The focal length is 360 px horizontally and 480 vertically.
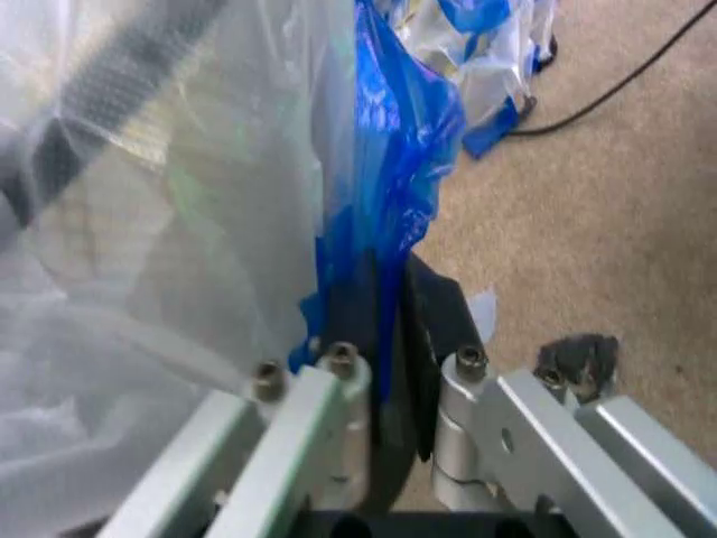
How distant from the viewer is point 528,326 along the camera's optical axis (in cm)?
39.6

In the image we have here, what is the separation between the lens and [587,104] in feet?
1.689

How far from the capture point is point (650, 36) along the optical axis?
512 mm

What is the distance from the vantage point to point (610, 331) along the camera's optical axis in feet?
1.129

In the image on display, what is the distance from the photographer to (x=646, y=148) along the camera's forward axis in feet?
1.380

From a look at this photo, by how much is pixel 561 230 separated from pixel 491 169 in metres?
0.159

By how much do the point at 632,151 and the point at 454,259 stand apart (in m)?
0.226

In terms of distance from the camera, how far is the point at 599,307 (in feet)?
1.184

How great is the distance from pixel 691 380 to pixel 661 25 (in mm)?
420

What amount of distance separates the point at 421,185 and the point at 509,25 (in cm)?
56.7

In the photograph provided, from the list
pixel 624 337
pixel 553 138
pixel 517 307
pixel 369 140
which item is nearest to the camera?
pixel 369 140

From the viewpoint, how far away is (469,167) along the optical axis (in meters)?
0.602

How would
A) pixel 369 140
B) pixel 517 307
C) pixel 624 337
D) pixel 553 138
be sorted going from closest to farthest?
1. pixel 369 140
2. pixel 624 337
3. pixel 517 307
4. pixel 553 138

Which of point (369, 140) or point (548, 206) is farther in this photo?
point (548, 206)

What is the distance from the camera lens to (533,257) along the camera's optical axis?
17.24 inches

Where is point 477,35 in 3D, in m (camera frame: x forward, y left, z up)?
(0.601, -0.197, 0.288)

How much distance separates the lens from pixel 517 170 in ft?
1.745

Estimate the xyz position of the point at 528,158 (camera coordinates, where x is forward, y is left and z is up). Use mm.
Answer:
(531, -247, 120)

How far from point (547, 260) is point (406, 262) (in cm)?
36.3

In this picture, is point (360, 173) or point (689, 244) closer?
point (360, 173)

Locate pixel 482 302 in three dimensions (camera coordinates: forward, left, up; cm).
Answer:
(44.8, -15.2, -3.0)

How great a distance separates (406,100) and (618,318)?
1.090 ft

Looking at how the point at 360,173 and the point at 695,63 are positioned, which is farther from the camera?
the point at 695,63
